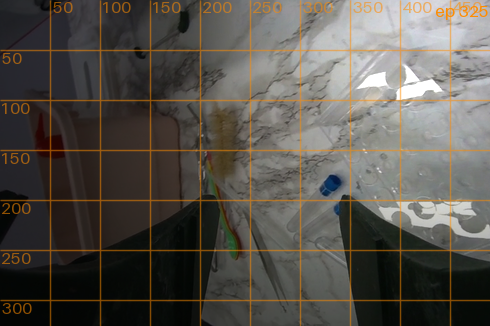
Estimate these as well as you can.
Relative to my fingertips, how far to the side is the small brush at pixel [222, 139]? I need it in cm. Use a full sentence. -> The left/right displacement of the small brush at pixel [222, 139] relative to the tool tip is 7.0 cm left.
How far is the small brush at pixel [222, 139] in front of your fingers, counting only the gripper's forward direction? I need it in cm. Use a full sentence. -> Depth-wise, along the approach, the small brush at pixel [222, 139] lies in front of the fingers by 16.0 cm.
